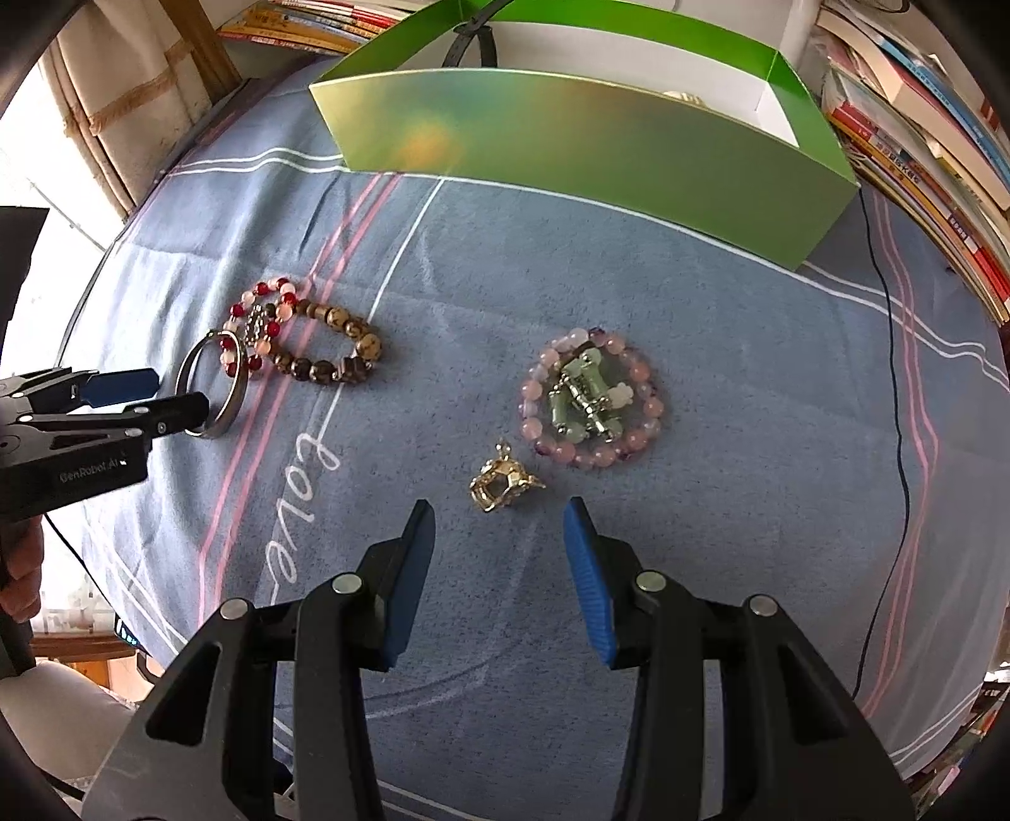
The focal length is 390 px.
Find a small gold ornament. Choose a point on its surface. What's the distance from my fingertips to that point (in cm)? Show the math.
Where the fingertips would meet: at (503, 518), depth ≈ 12.9 cm
Small gold ornament: at (503, 480), depth ≈ 13.2 cm
Forward = object depth − fingertip depth = 13.2 − 12.9 = 0.3 cm
Right of the fingertips ≈ 0.0 cm
Down from the fingertips ≈ -1.3 cm
Distance = √(forward² + right² + down²) = √(0.3² + 0.0² + (-1.3)²) = 1.3 cm
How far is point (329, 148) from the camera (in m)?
0.217
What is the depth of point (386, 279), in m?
0.175
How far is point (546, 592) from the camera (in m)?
0.130
